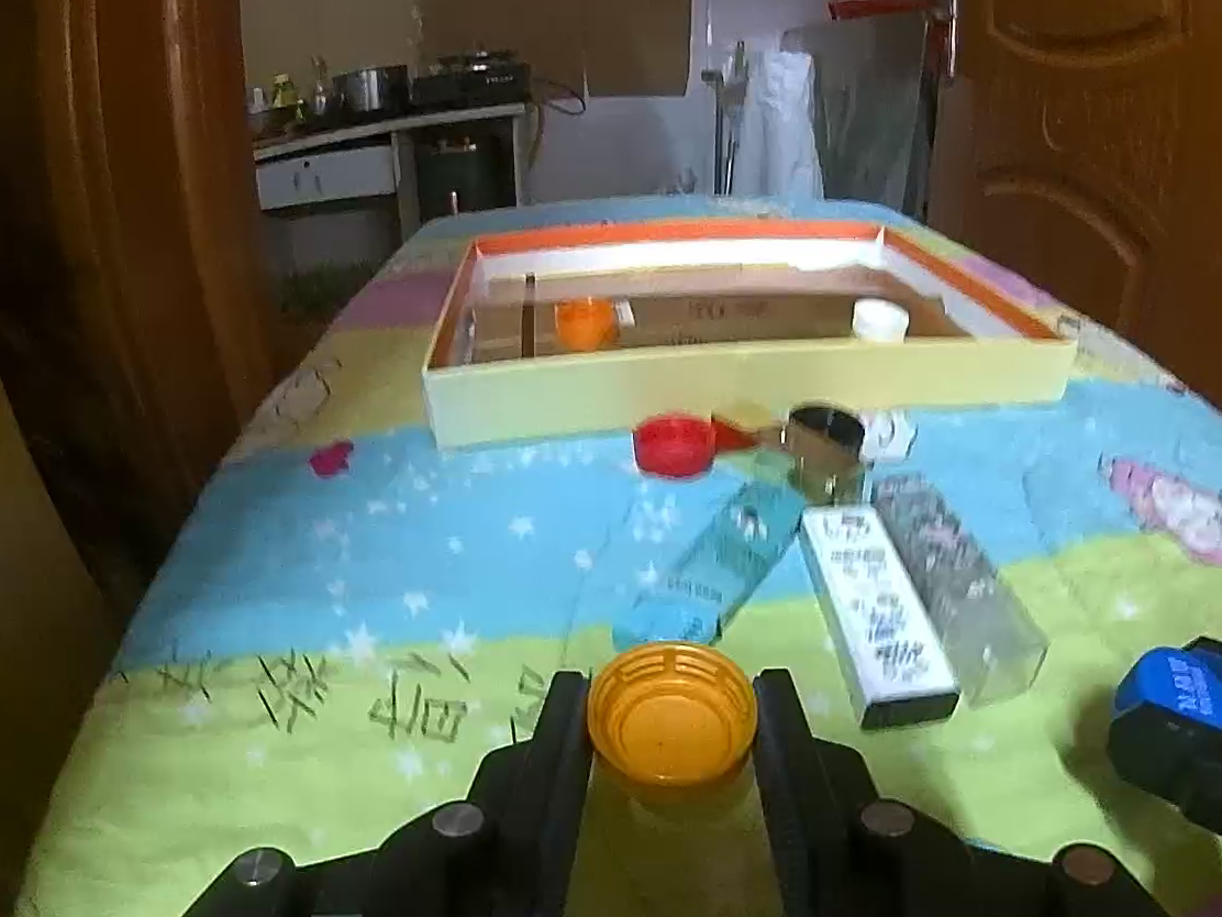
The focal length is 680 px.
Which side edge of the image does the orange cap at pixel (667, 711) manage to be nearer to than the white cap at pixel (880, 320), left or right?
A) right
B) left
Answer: B) left
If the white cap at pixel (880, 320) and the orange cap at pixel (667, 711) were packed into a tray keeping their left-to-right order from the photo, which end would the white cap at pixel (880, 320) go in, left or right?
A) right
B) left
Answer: A) right
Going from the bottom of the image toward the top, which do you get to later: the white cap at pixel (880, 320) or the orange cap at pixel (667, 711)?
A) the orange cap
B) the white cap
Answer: B) the white cap
